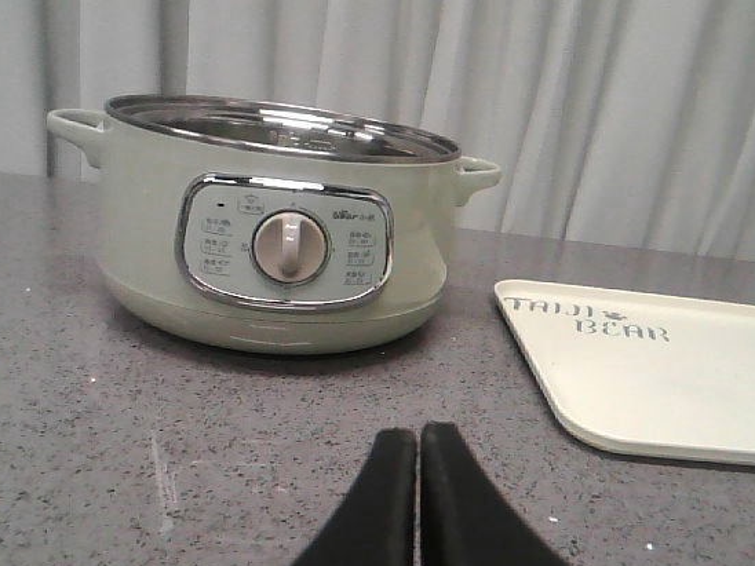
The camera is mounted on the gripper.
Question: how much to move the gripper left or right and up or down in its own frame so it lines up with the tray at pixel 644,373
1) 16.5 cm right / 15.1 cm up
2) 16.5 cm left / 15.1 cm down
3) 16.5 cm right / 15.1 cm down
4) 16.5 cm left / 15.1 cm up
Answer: 3

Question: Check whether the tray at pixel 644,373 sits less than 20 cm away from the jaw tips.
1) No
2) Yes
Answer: 1

